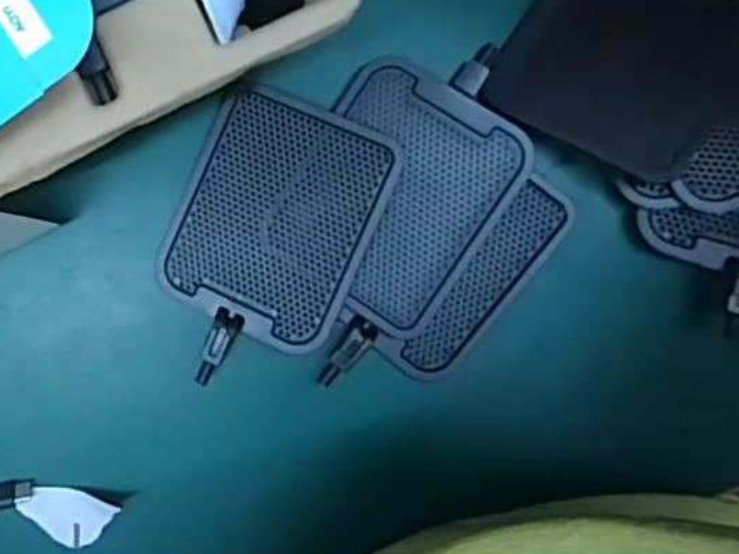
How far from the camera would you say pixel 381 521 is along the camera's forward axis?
1.211 ft

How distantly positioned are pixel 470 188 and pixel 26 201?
0.611 ft

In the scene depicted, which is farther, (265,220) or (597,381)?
(597,381)

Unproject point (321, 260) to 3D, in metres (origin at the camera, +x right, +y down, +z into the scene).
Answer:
(-0.023, -0.008, 0.339)

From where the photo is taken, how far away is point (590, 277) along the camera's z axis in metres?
0.363

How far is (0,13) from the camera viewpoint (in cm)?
18.5

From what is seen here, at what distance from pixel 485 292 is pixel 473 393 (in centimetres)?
4.2

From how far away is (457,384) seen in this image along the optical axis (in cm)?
35.9

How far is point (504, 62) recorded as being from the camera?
1.146 ft

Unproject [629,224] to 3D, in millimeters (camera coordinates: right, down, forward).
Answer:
(100, -25, 358)

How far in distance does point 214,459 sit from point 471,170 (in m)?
0.165

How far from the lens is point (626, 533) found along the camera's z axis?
0.206 metres

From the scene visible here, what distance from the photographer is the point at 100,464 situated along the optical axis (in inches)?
13.77

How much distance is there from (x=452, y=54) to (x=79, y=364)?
0.212 meters

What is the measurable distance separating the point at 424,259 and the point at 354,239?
0.030 meters

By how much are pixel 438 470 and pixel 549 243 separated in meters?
0.105

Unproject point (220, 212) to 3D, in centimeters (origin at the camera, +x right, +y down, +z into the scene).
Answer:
(-6.5, -2.8, 33.6)

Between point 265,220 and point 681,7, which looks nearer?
point 265,220

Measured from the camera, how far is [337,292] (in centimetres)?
34.0

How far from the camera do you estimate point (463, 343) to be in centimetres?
35.8
